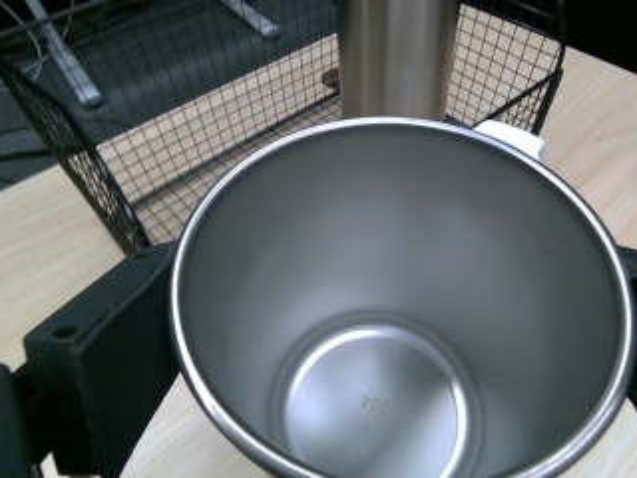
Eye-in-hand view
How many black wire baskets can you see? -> There is one black wire basket.
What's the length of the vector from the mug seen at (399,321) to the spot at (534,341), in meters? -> About 0.043 metres.
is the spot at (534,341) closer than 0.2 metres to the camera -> Yes.
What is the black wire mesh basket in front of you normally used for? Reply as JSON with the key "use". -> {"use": "holding and storing items"}
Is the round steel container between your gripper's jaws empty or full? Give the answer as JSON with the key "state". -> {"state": "empty"}
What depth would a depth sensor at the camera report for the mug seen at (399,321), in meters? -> About 0.129 metres.
